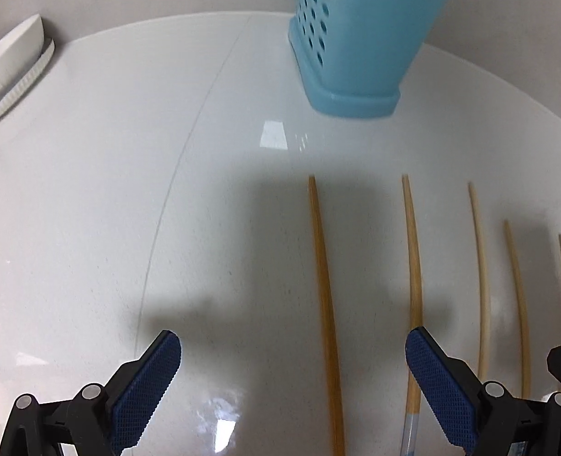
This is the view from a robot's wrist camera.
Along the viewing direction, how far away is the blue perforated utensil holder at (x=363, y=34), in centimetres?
14.0 cm
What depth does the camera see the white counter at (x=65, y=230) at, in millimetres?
168 mm
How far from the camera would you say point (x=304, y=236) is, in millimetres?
171 mm
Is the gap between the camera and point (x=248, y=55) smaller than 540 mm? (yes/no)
yes
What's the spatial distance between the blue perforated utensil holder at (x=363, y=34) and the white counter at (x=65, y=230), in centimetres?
24.6 cm
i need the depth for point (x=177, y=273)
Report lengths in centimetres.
16.0 cm
